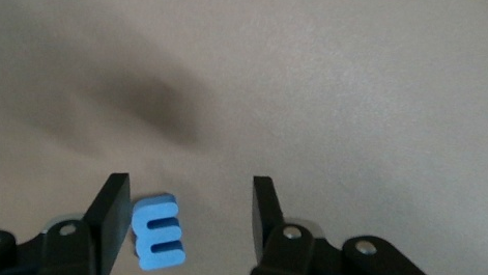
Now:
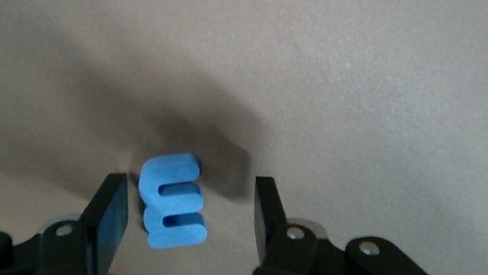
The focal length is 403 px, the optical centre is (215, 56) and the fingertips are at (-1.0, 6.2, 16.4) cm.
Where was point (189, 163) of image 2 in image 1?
[169, 203]
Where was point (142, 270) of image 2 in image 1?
out of view
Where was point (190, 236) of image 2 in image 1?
[172, 258]
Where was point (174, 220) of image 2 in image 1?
[159, 247]
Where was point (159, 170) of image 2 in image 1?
[146, 210]
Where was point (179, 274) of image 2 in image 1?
out of view
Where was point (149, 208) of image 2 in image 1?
[140, 238]
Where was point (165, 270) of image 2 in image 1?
out of view
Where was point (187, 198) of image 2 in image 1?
[169, 230]
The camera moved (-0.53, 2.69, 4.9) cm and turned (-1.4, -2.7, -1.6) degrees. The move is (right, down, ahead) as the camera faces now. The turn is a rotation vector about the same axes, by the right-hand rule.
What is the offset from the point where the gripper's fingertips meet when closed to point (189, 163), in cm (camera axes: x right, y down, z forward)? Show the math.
Same point in image 1: (169, 203)
Lens distortion: small
Corrected for the turn = (169, 203) rotated by (1.4, 2.7, 1.6) degrees = (185, 190)
Parallax in y = 190 - 163 = 27 px
Pixels from centre = 190 - 56 = 134 px
Depth = (focal length * move down - pixels from centre * move ahead) / parallax = (403 * 2.69 - 134 * 4.9) / 27 = (1084.07 - 656.6) / 27 = 427.47 / 27 = 15.8 cm
Right of the camera = (x - centre x) * depth / focal length = (189 - 215) * 15.8 / 403 = -1.0 cm
Down from the camera = (y - centre y) * depth / focal length = (163 - 56) * 15.8 / 403 = 4.2 cm
Offset = (right, down, depth) - fingertips = (-1.0, 4.2, 15.8) - (-1.0, 6.2, 16.4) = (0.0, -2.0, -0.6) cm
If I closed now, would that point be between the fingertips? no
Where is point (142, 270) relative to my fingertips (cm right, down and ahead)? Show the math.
Same point in image 1: out of view, so can't triangulate
Depth by eye: about 16.9 cm
Right of the camera = (x - centre x) * depth / focal length = (142 - 215) * 16.9 / 403 = -3.1 cm
Down from the camera = (y - centre y) * depth / focal length = (270 - 56) * 16.9 / 403 = 9.0 cm
Offset = (right, down, depth) - fingertips = (-3.1, 9.0, 16.9) - (-1.0, 6.2, 16.4) = (-2.1, 2.8, 0.5) cm
If I closed now, would that point be between the fingertips? no
